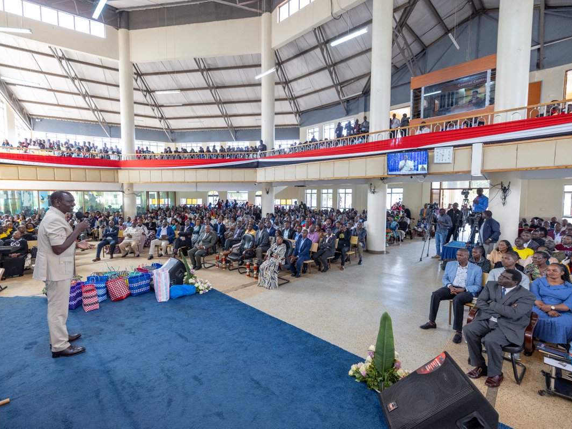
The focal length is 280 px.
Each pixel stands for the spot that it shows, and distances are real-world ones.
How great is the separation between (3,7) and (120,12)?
18.7ft

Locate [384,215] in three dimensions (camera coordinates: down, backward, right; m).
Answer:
(0.05, -10.40, 3.57)

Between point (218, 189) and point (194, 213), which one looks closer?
point (218, 189)

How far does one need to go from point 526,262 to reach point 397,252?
5.06m

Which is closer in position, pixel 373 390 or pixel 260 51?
pixel 373 390

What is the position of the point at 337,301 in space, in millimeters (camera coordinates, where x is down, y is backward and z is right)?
(1688, -5463, 988)

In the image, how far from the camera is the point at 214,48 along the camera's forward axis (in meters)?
16.7

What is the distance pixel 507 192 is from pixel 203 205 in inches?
860

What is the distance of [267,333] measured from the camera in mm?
4133

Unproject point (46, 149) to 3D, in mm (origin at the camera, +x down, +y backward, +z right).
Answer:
(-3298, -13664, -12115)

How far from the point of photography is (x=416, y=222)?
16.4 meters

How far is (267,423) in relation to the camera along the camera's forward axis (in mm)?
2495

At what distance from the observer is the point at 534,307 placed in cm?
373

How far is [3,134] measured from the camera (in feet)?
64.0

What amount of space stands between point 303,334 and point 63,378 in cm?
294

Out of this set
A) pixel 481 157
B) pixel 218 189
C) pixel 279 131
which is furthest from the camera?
pixel 279 131

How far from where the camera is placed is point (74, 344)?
12.1 ft

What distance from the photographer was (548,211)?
13809 millimetres

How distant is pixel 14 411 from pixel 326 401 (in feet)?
9.68

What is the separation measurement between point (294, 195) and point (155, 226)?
50.0 feet

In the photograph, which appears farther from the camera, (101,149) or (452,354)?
(101,149)

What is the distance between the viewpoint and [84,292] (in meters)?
4.91

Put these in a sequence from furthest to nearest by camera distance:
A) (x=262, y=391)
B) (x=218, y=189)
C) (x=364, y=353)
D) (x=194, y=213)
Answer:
(x=194, y=213) > (x=218, y=189) > (x=364, y=353) > (x=262, y=391)
